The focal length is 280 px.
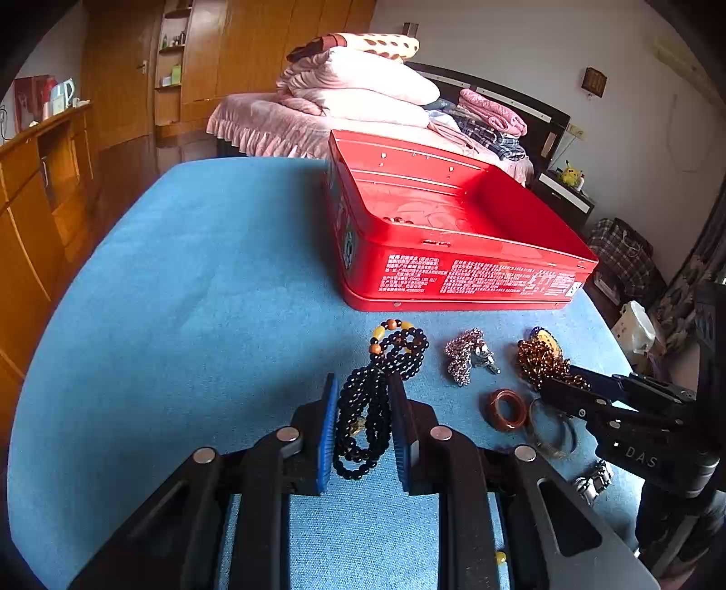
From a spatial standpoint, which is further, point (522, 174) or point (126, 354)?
point (522, 174)

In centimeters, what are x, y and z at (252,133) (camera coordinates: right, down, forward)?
(-57.0, -90.8, 114.8)

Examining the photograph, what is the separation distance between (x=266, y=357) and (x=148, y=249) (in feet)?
0.517

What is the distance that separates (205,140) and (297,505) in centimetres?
325.6

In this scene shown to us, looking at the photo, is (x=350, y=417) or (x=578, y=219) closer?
(x=350, y=417)

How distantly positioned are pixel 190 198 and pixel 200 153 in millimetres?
2519

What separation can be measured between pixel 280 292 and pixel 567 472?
235 millimetres

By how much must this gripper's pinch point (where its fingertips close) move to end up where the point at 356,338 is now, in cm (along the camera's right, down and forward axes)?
(-0.4, -1.7, 4.0)

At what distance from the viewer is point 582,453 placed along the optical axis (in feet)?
0.440

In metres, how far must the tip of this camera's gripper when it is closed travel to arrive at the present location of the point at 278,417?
0.046

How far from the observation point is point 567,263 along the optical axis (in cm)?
18.9

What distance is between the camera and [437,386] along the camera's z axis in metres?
0.158

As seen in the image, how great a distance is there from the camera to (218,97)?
2072 millimetres

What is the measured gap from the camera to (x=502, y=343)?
193 millimetres

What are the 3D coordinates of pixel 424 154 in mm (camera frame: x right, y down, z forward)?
(82, -204, 323)

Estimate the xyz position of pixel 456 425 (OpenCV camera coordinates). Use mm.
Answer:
(52, 66, 141)

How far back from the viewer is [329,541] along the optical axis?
0.090 meters

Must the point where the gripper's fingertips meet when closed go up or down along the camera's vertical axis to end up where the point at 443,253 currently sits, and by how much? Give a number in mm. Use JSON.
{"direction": "up", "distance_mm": 68}

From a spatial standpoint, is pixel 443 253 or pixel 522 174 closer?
pixel 443 253

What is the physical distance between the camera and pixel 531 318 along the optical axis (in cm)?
22.2

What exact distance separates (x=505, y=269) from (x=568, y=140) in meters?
2.520

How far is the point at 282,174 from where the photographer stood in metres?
0.319

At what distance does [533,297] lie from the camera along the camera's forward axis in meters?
0.216

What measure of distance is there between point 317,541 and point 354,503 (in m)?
0.026

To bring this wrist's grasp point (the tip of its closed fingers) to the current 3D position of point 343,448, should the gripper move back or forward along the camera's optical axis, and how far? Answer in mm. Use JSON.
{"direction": "back", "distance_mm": 33}

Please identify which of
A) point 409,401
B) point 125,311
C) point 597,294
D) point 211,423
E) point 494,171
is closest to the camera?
point 409,401

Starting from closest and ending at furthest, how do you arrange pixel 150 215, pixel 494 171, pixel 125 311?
pixel 125 311
pixel 150 215
pixel 494 171
